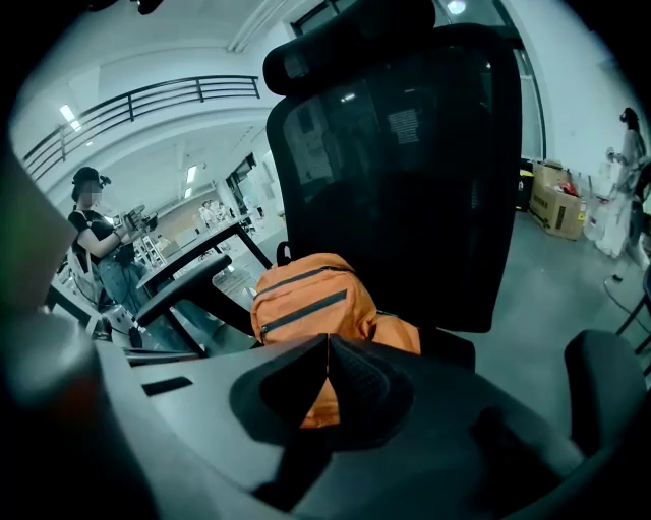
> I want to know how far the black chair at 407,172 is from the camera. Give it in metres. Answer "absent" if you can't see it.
0.191 m
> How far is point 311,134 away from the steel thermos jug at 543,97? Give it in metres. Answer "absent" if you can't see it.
absent
